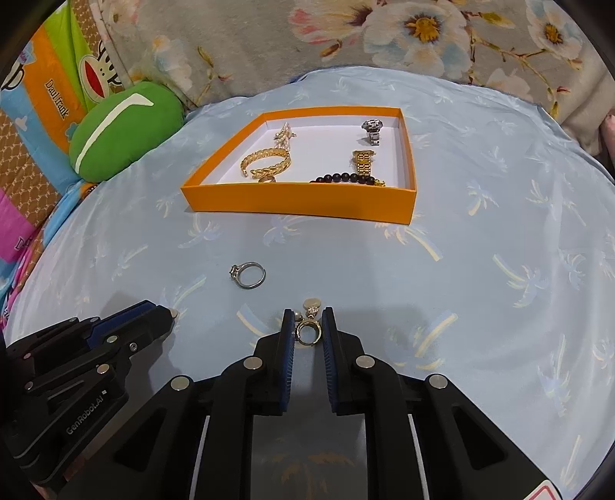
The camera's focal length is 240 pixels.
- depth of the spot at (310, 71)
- 15.9 inches
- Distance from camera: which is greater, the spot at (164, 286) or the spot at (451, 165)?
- The spot at (451, 165)
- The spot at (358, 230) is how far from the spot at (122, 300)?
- 8.2 inches
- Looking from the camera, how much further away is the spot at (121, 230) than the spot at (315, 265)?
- 3.1 inches
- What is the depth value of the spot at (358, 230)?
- 6.7 inches
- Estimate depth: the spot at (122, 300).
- 6.3 inches
